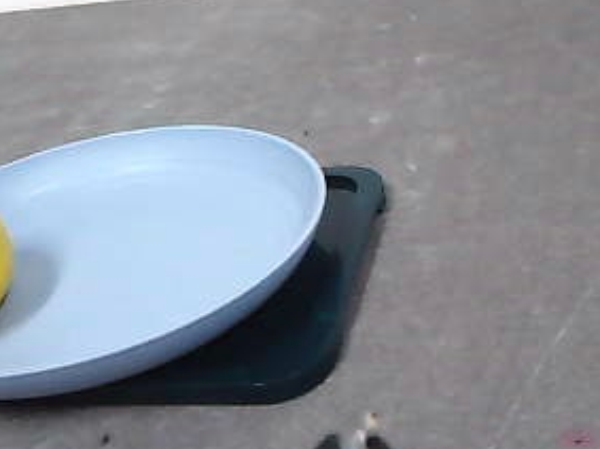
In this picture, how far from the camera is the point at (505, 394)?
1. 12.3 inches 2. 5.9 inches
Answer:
1.
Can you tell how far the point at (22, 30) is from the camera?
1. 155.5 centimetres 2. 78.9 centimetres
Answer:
2.
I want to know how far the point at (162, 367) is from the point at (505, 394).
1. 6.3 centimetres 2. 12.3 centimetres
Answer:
2.
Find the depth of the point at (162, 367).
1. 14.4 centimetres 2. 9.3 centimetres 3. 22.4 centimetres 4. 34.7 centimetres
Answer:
4.
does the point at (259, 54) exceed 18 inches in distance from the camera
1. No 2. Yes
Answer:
2.
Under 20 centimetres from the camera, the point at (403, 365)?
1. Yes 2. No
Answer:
2.
